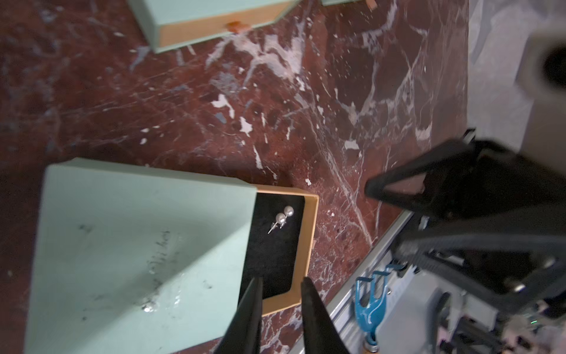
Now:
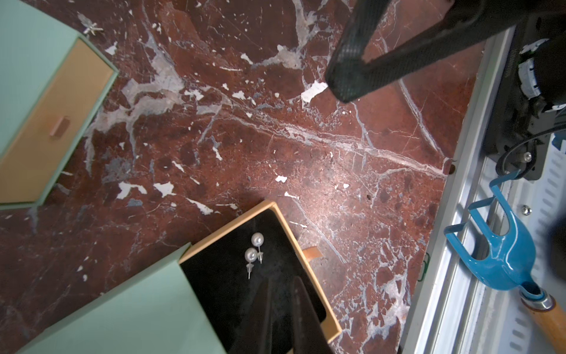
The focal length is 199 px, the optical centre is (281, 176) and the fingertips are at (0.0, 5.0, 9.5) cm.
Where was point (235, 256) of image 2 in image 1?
[269, 211]
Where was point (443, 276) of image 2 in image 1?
[340, 306]
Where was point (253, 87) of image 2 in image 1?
[329, 113]
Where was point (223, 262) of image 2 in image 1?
[262, 210]
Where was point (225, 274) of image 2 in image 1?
[258, 219]
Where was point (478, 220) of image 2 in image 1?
[372, 281]
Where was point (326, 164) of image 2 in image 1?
[332, 193]
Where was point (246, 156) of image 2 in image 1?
[300, 150]
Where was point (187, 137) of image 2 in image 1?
[280, 106]
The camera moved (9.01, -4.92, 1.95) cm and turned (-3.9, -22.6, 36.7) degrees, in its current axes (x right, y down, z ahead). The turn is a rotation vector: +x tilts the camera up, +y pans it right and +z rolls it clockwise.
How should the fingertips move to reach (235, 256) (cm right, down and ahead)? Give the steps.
Same point in image 1: (269, 211)
Lens distortion: small
Without the rotation = (269, 211) rotated by (3.9, 22.6, -36.7) degrees = (366, 175)
Disparity in x = 366 - 235 = 131 px
Pixels from centre = 366 - 281 = 85 px
Depth = (focal length * move right - pixels from centre * move ahead) / disparity = (199 * 9.01 - 85 * 1.95) / 131 = (1792.99 - 165.75) / 131 = 1627.24 / 131 = 12.4 cm
Right of the camera ≈ -2.9 cm
Down from the camera ≈ 4.7 cm
Offset = (right, down, depth) - fingertips = (-2.9, 4.7, 12.4) - (0.0, 5.0, 9.5) = (-2.9, -0.3, 2.9) cm
Would closing now pinch that exact spot? no
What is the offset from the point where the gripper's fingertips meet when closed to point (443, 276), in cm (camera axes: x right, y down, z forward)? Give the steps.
Same point in image 1: (340, 306)
Lens distortion: small, but non-square pixels can throw off triangulation
Depth by eye ≈ 18.1 cm
Right of the camera ≈ 14.8 cm
Down from the camera ≈ 8.6 cm
Offset = (right, down, depth) - fingertips = (14.8, 8.6, 18.1) - (0.0, 5.0, 9.5) = (14.8, 3.6, 8.6) cm
Would closing now pinch that exact spot? no
